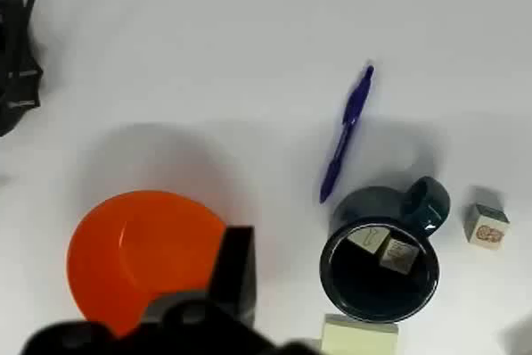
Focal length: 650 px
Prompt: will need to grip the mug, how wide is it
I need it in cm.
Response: 9.5

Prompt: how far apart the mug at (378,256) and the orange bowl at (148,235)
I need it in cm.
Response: 23.6

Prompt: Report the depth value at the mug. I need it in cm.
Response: 63.4

